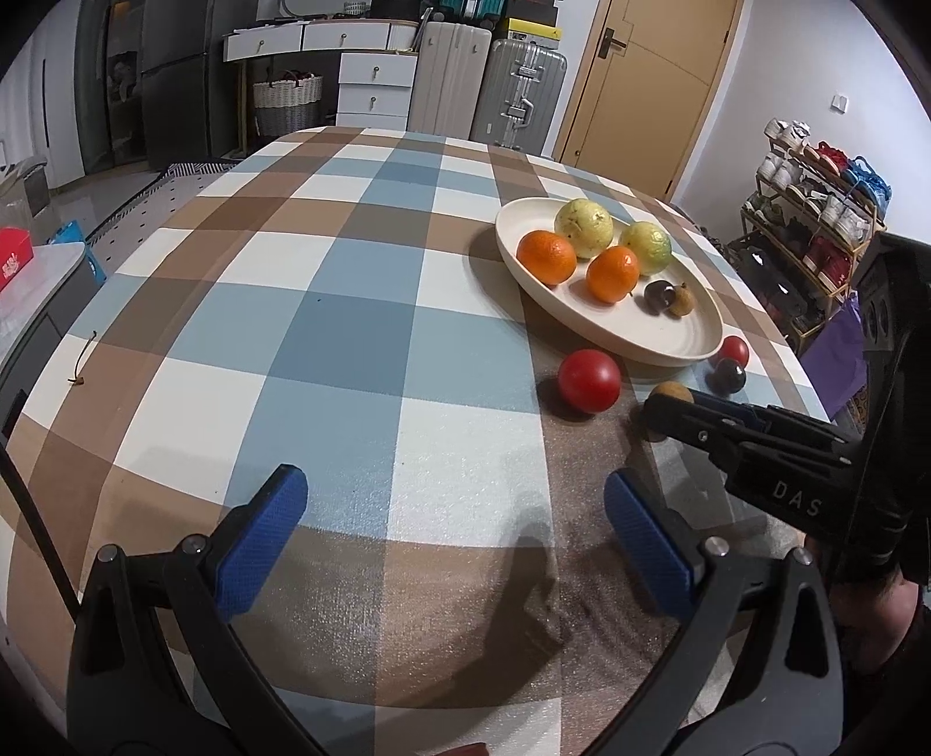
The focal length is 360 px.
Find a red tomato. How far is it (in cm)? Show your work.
Location: (589, 376)
Edges: (589, 349), (589, 413)
Span in pixels = 413 - 349 = 64 px
Actual span: about 3.0 cm
Distance = focal length * actual span / span in pixels = 360 * 3.0 / 64 = 16.9 cm
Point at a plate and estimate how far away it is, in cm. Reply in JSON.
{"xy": [696, 345], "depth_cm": 22.5}
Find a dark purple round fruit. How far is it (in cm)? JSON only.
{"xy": [661, 292], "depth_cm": 23.7}
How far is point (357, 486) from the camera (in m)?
0.129
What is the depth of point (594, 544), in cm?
12.9
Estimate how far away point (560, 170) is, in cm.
48.6
